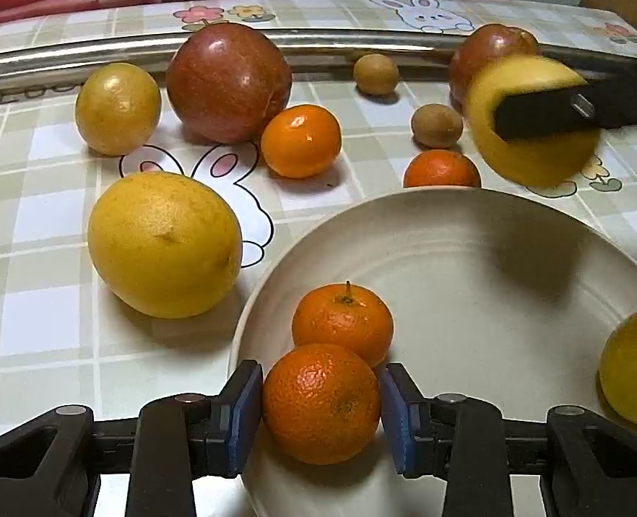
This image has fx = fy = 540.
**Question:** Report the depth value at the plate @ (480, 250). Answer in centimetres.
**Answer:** It's 22.8 cm away.

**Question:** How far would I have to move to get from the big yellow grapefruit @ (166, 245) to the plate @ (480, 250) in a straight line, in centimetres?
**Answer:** Best guess: 13.3 cm.

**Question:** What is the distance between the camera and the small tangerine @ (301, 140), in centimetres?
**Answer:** Approximately 24.0 cm.

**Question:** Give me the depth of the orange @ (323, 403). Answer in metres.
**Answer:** I'd say 0.138 m.

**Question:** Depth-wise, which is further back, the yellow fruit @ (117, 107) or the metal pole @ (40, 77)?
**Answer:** The metal pole is more distant.

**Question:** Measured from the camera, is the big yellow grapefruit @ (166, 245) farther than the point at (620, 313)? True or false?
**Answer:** False.

